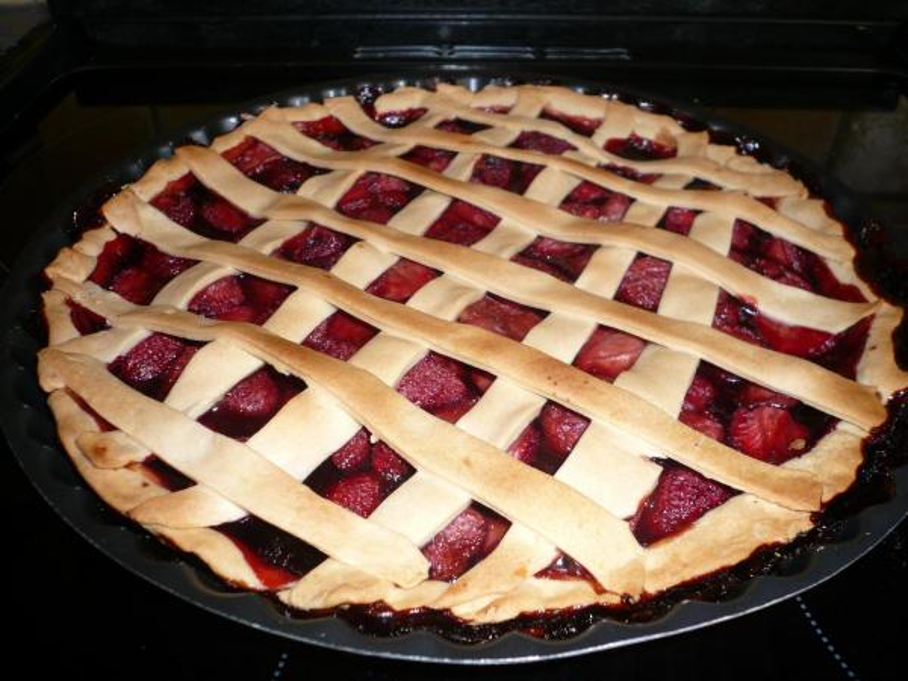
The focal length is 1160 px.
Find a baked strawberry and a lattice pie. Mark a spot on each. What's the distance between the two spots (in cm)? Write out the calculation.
Baked strawberry: at (675, 503), depth ≈ 34.6 cm
Lattice pie: at (463, 351), depth ≈ 36.5 cm
Difference across the image ≈ 7.8 cm
Depth difference = 36.5 - 34.6 = 1.9 cm
Straight-line distance = √(difference across the image² + depth difference²) = √(7.8² + 1.9²) = 8.0 cm
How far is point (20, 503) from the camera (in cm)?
37.7
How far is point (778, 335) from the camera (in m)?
0.395
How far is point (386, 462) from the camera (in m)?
0.352
